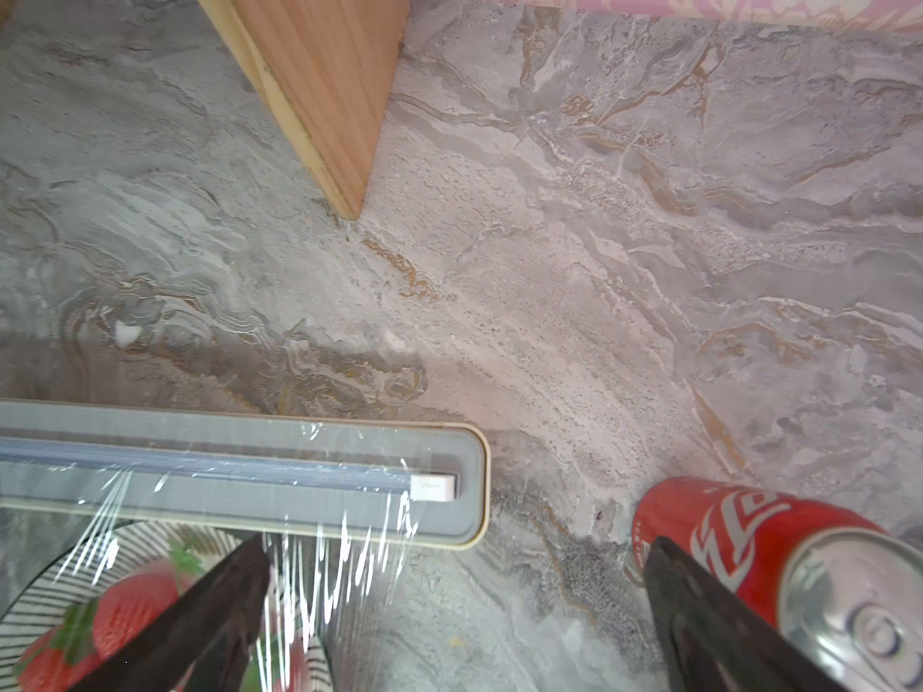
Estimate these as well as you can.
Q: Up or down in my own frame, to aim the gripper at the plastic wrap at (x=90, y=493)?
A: Down.
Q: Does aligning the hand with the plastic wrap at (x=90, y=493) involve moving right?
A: Nope.
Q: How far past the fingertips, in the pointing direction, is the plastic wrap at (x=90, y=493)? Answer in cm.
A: ~8.0 cm.
